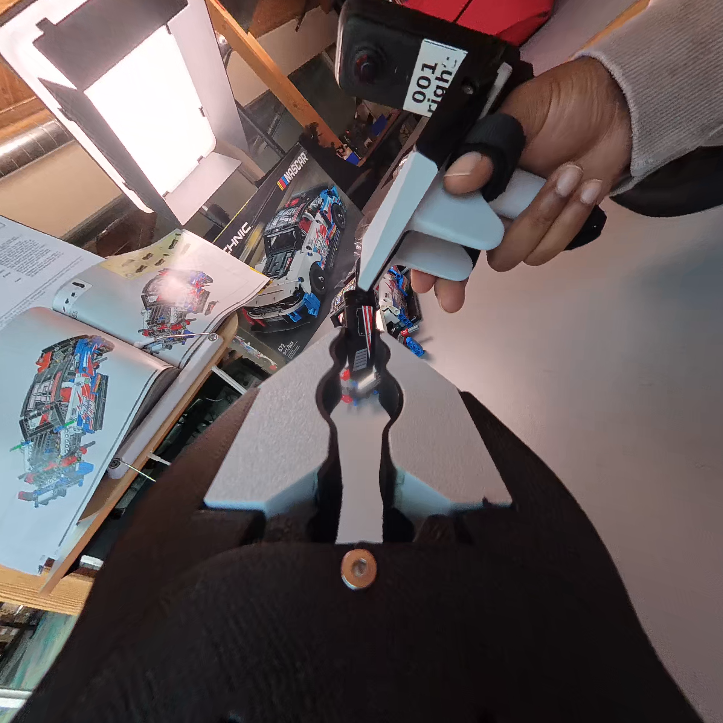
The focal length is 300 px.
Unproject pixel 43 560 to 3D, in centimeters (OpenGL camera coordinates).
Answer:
(-32.7, -20.4, -31.2)

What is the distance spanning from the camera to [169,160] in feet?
1.797

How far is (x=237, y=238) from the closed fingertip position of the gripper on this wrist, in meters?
0.546

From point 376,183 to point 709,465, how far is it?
3.692ft

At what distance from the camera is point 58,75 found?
34.5 centimetres

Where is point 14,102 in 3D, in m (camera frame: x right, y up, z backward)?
(-3.345, 2.496, -2.921)

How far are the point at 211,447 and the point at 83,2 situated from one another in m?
0.583

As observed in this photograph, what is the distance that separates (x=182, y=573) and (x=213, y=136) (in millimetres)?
779

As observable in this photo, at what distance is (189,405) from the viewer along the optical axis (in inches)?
64.11

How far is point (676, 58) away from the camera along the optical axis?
0.456 feet

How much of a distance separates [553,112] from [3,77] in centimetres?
481.6

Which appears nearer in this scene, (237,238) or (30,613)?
(237,238)

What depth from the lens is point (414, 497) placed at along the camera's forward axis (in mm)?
69

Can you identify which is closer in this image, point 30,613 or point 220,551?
point 220,551

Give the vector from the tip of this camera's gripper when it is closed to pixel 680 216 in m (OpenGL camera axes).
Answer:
(0.213, 0.082, -0.050)

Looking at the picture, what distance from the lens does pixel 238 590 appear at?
0.047 metres

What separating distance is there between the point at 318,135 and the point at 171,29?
12.773ft

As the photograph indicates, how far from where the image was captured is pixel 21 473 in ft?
1.052

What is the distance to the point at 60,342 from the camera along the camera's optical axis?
36.6 centimetres

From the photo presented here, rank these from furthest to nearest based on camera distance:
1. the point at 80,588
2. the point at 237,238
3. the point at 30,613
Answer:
1. the point at 30,613
2. the point at 80,588
3. the point at 237,238

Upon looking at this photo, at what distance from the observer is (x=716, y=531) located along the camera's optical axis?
11.6cm

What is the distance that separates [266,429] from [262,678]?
4.9 centimetres

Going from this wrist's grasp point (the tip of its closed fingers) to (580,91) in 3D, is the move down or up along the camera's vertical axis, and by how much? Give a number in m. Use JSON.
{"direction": "up", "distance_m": 0.117}

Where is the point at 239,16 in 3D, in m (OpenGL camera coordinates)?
(-1.283, 3.624, -3.185)

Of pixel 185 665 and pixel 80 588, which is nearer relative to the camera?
pixel 185 665

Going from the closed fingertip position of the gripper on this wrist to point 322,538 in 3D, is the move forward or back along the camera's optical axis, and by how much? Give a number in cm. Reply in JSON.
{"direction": "forward", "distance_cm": 9.9}

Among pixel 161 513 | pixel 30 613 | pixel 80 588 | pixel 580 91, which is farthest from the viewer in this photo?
pixel 30 613
